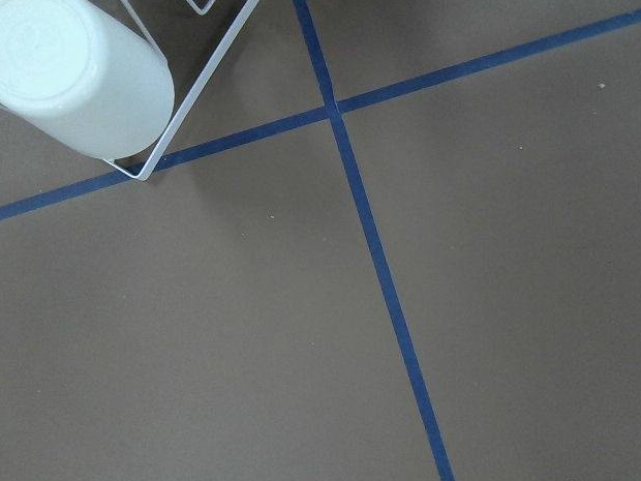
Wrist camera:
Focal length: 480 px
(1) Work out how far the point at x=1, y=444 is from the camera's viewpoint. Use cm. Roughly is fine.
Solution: About 37 cm
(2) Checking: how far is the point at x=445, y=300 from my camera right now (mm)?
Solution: About 361 mm
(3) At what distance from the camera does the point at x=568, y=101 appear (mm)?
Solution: About 360 mm
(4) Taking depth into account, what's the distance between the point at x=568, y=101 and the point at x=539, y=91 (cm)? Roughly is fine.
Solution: About 2 cm
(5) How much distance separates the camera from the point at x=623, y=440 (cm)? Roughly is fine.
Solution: About 36 cm
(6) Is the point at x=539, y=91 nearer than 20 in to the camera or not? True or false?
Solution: True
